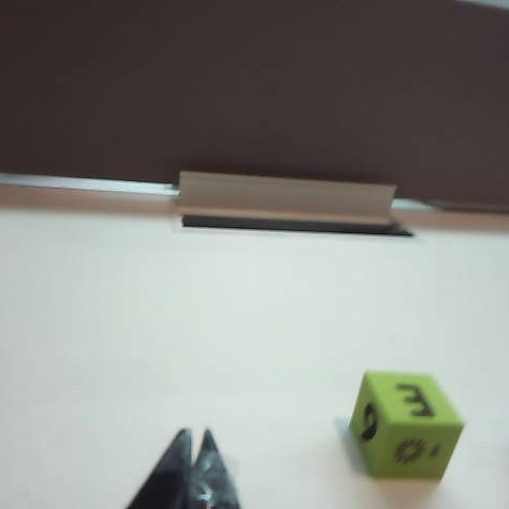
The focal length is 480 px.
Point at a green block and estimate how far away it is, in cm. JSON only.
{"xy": [406, 426], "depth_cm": 31.0}
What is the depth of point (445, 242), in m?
0.769
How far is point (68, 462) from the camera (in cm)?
30.5
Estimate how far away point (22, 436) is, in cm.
31.9
